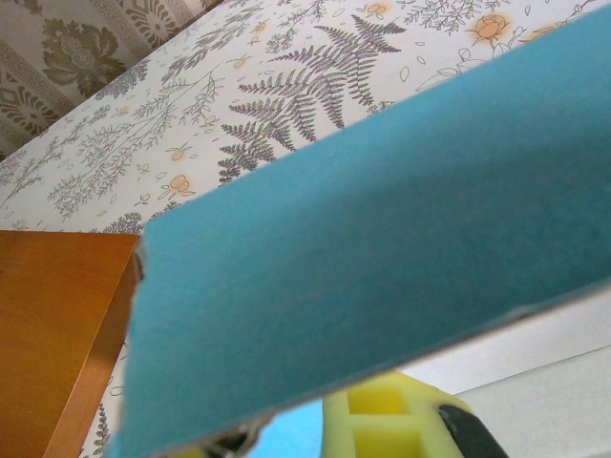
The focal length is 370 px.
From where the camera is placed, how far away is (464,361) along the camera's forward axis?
0.458 feet

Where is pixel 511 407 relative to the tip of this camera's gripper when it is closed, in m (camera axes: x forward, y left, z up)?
(0.034, -0.069, -0.028)

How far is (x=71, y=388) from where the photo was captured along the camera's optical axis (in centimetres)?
17.0

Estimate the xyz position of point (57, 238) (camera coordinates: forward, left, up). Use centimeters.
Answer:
(22.7, 15.4, -0.5)

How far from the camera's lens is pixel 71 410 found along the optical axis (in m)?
0.169

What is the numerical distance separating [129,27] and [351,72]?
229mm

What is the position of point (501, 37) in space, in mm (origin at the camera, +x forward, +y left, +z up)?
(210, -110, 109)

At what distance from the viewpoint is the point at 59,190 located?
0.929 feet

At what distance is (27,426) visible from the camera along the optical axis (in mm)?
168

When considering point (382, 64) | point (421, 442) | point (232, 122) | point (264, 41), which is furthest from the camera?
point (264, 41)

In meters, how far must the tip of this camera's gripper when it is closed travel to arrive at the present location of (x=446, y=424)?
0.041

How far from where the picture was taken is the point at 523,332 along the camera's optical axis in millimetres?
137

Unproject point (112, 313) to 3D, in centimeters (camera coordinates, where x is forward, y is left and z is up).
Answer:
(18.9, 10.1, -4.3)

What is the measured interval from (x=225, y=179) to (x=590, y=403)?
19.9 cm

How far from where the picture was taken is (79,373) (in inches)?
6.82

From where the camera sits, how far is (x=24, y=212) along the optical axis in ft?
0.936

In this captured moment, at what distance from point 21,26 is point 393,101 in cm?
30.6

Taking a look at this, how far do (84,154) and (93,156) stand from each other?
0.013m

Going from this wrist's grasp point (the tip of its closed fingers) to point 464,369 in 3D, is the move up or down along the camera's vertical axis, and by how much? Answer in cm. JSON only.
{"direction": "down", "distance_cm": 1.8}

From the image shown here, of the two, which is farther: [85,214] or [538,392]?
[85,214]

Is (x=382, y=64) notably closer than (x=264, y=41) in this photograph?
Yes

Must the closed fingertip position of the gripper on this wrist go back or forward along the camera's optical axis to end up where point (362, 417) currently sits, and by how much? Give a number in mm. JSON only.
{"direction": "back", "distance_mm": 33}

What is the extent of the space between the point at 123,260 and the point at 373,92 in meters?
0.172

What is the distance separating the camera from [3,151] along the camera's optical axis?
0.347m

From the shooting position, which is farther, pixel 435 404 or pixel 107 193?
pixel 107 193

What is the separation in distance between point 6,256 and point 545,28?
349mm

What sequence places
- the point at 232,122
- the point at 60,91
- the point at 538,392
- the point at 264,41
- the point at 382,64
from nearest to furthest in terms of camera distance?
1. the point at 538,392
2. the point at 382,64
3. the point at 232,122
4. the point at 264,41
5. the point at 60,91
